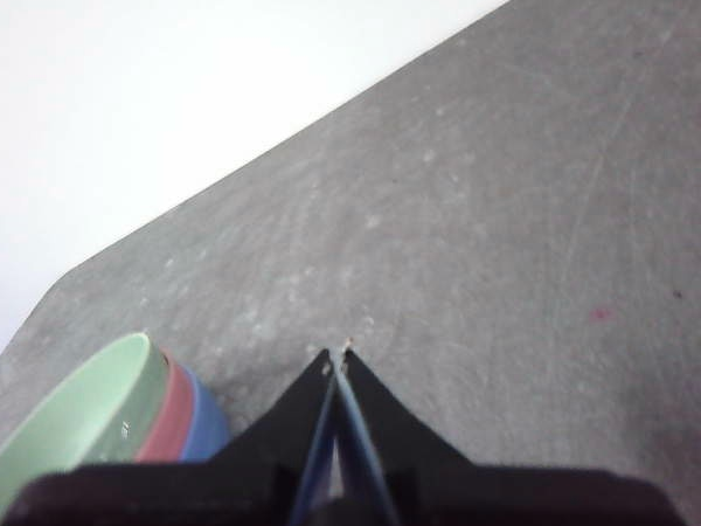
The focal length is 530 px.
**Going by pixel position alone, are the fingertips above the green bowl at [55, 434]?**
Yes.

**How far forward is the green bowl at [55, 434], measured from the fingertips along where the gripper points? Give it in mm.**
186 millimetres more.

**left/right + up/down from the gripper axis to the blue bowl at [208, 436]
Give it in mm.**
Move 76 millimetres left and 139 millimetres down.

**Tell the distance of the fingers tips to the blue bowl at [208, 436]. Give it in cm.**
21.1 centimetres in a straight line.

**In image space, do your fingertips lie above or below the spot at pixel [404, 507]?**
In the 2D image, the fingertips are above the spot at pixel [404, 507].

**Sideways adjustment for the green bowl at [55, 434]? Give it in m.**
My estimate is 0.196 metres left.

